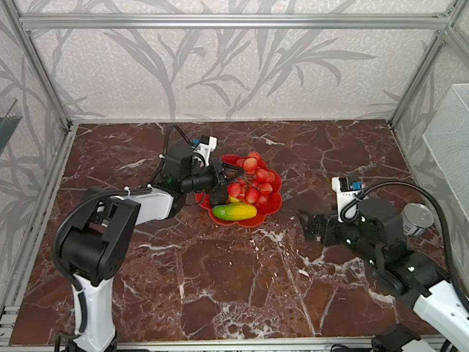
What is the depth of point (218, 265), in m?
0.909
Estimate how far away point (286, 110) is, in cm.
125.2
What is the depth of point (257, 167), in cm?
92.3
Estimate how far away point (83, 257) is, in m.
0.524
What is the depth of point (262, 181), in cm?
92.2
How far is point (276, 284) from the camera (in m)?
0.878
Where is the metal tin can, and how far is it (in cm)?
(415, 216), 94.0 cm
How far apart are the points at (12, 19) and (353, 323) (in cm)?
116.5
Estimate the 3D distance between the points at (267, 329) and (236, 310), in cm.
8.3
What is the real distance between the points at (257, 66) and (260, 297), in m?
0.689
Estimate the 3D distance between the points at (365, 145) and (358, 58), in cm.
29.1
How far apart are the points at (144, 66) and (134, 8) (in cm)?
19.1
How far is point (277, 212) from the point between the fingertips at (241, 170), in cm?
16.1
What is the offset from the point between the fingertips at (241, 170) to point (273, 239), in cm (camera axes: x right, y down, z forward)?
9.2, 19.3, 2.9
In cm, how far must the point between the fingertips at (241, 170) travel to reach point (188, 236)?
23.9
